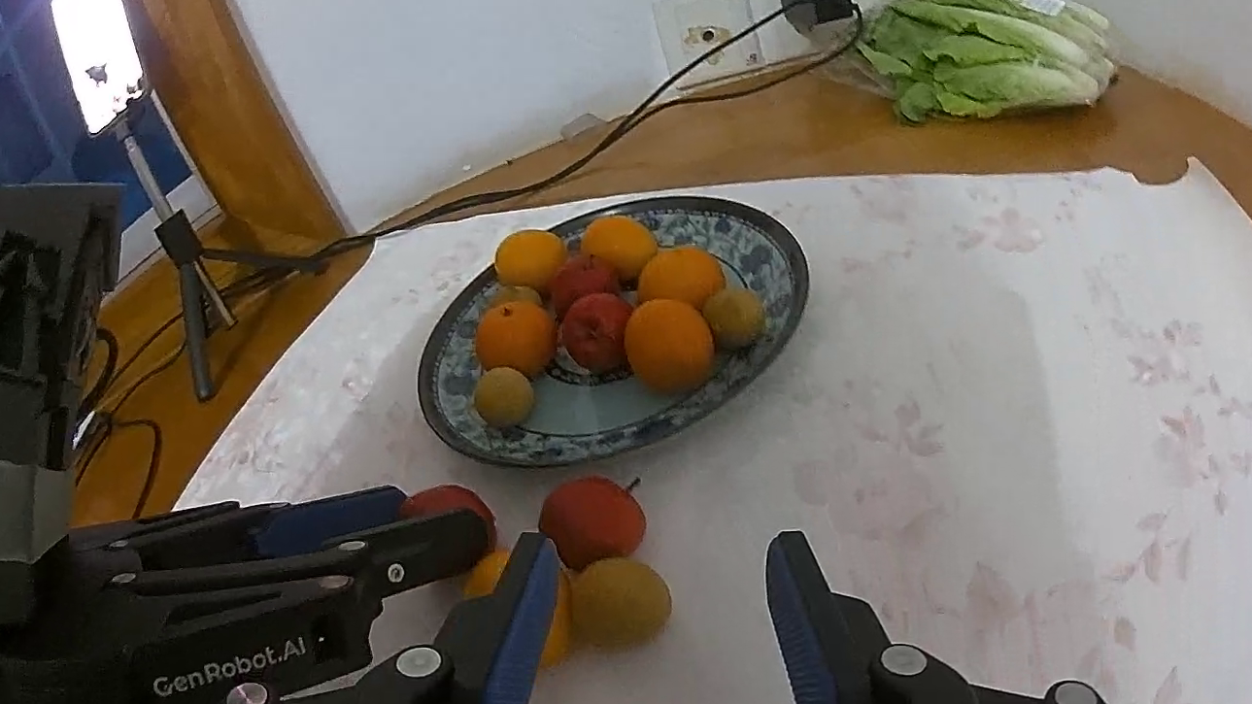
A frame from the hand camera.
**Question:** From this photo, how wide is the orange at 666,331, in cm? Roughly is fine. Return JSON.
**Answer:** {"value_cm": 3}

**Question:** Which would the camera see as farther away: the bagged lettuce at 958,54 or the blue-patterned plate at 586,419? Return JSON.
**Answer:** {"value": "bagged lettuce"}

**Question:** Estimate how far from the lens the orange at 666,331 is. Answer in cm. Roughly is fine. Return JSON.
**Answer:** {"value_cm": 21}

